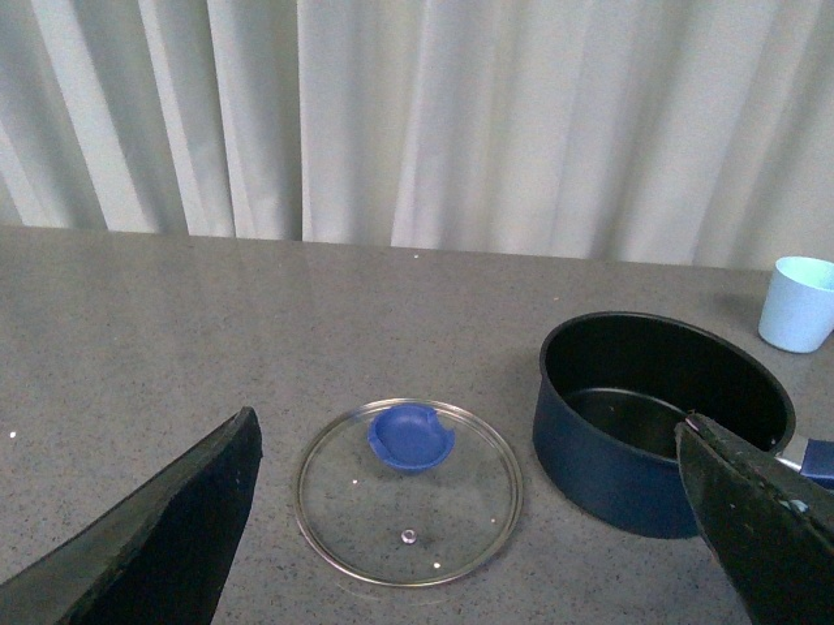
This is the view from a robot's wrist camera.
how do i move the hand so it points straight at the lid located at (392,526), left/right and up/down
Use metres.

0.024 m to the left, 0.231 m down.

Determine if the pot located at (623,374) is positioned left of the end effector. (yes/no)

No.

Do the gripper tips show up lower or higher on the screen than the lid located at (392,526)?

Higher.

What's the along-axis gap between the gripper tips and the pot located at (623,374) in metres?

0.302 m.

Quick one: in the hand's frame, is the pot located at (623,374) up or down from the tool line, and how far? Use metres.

0.206 m down.

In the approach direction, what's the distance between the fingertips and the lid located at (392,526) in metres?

0.160 m.

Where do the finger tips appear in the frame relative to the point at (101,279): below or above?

Below.

